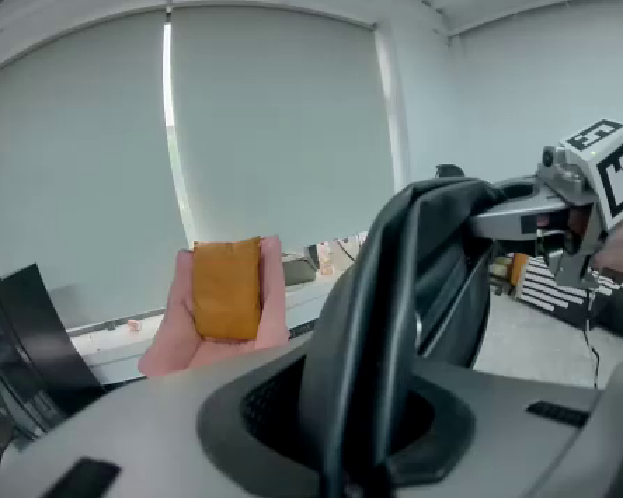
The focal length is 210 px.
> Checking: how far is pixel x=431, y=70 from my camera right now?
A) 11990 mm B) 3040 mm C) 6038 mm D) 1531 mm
D) 1531 mm
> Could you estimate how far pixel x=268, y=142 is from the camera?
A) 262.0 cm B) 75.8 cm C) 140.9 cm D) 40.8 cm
C) 140.9 cm
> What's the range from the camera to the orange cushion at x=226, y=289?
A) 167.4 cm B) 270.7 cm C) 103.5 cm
C) 103.5 cm
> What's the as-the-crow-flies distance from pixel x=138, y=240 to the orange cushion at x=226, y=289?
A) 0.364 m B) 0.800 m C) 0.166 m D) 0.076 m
B) 0.800 m
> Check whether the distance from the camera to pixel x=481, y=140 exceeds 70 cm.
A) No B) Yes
B) Yes
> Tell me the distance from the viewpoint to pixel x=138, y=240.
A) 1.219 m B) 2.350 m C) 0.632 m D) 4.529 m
A) 1.219 m
